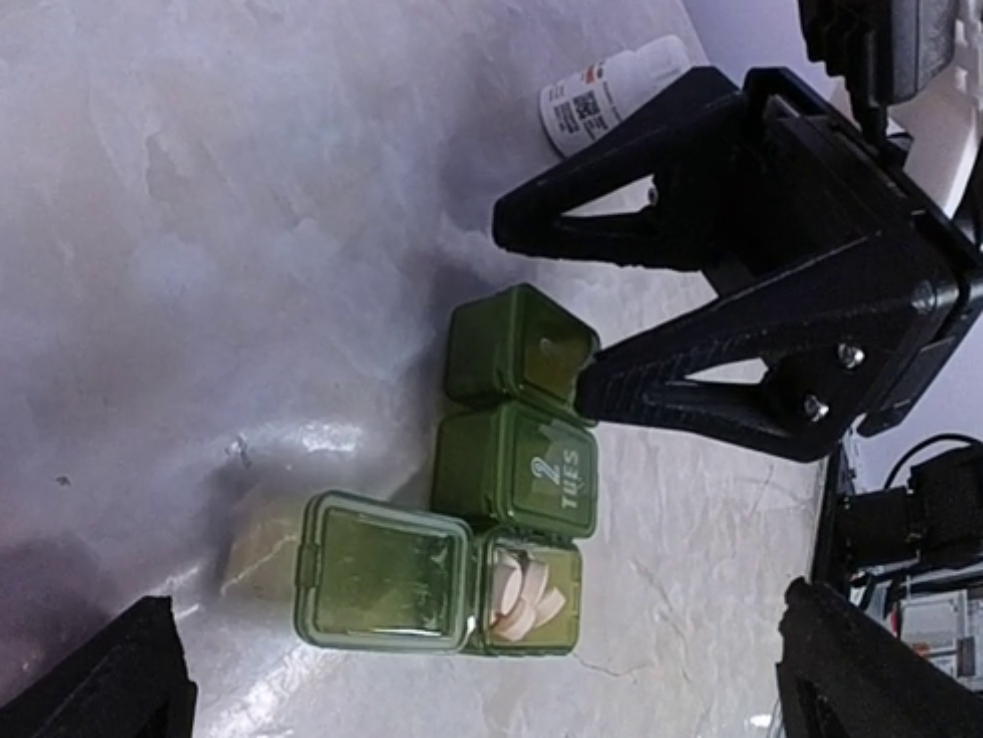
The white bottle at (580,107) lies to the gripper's right.
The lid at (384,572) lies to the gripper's left.
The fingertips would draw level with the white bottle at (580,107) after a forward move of 19.6 centimeters.
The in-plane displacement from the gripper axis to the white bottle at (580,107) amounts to 3.9 centimeters to the right and 3.5 centimeters up.
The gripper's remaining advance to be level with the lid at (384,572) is 2.7 centimeters.
